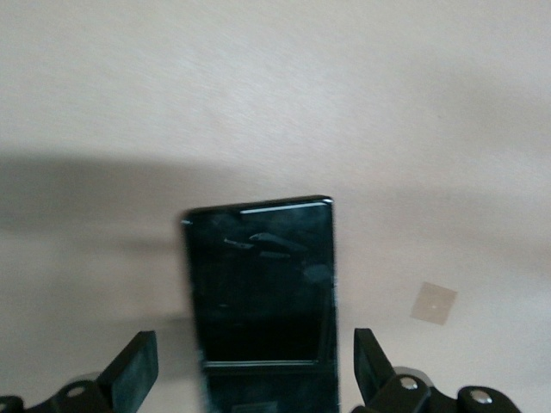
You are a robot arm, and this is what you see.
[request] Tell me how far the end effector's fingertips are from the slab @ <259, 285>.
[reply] About 26 millimetres.
